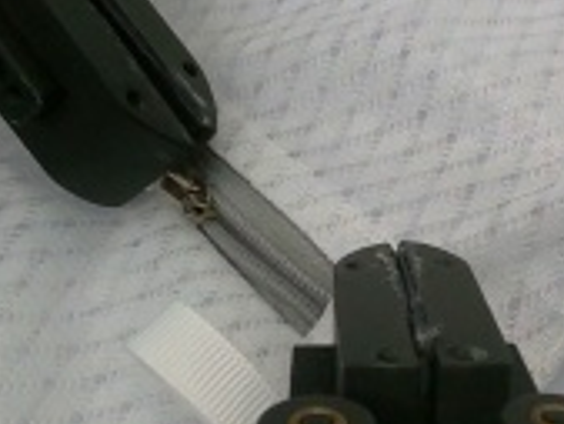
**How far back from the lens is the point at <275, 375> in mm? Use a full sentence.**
Seen from the camera, the point at <275, 375> lies at a depth of 102 mm.

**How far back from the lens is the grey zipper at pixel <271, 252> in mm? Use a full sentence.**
Seen from the camera, the grey zipper at pixel <271, 252> lies at a depth of 119 mm.

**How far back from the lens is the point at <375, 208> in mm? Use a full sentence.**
Seen from the camera, the point at <375, 208> lies at a depth of 123 mm.

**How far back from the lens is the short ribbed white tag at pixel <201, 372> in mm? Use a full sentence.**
Seen from the camera, the short ribbed white tag at pixel <201, 372> lies at a depth of 102 mm.

